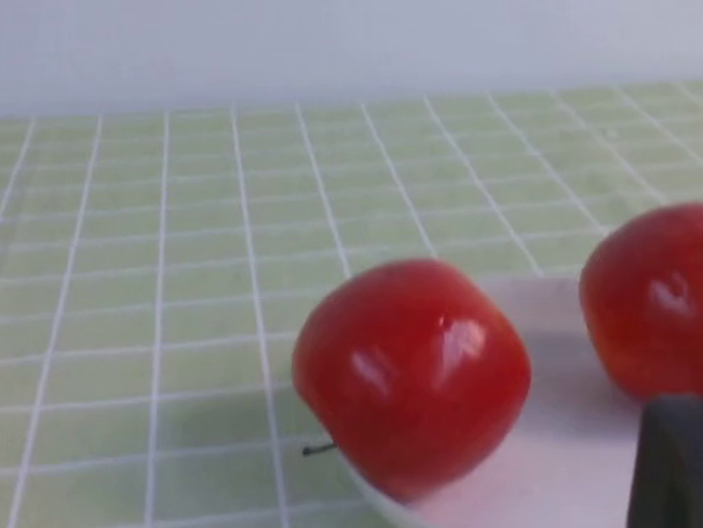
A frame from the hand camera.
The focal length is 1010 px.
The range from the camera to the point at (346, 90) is 77cm.
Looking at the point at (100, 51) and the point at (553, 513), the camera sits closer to the point at (553, 513).
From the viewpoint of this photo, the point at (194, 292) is 52cm away.
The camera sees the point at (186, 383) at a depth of 45cm.
